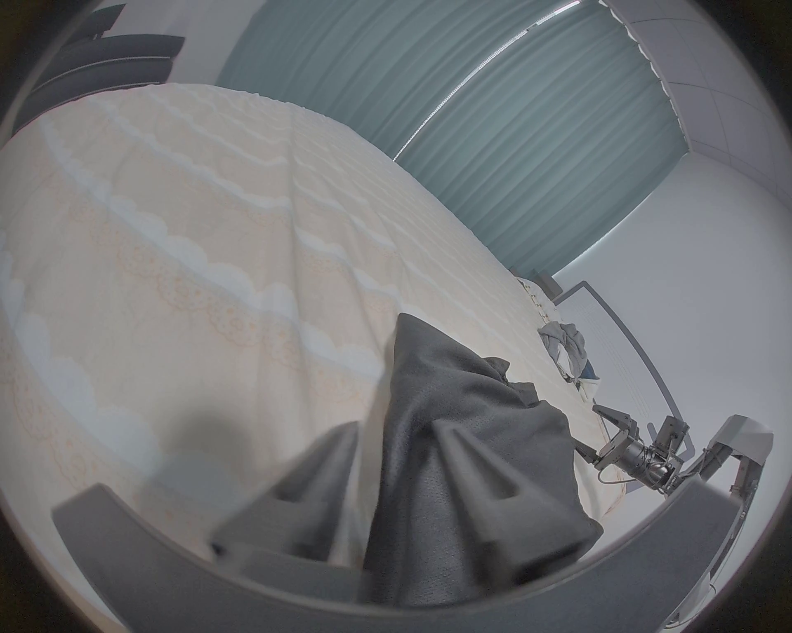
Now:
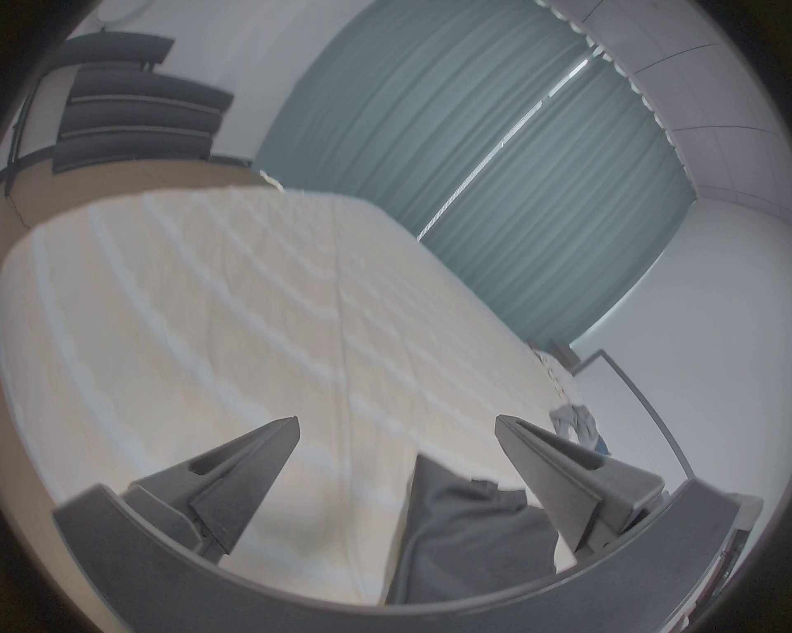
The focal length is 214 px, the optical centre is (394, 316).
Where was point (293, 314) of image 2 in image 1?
[229, 156]
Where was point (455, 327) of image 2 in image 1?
[436, 227]
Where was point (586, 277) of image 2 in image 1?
[571, 206]
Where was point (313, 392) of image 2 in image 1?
[240, 215]
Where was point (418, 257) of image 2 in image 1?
[392, 168]
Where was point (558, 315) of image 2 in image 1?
[541, 245]
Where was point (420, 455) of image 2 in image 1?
[403, 314]
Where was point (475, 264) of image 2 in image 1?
[455, 188]
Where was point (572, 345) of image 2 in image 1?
[554, 276]
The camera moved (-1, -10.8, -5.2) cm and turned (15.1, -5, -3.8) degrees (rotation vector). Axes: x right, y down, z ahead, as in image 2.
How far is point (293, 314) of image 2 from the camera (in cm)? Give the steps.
In image 1: (229, 156)
Lens distortion: too large to triangulate
Estimated depth ≈ 22.8 cm
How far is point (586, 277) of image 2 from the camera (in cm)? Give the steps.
In image 1: (571, 206)
Lens distortion: too large to triangulate
Estimated depth ≈ 139.0 cm
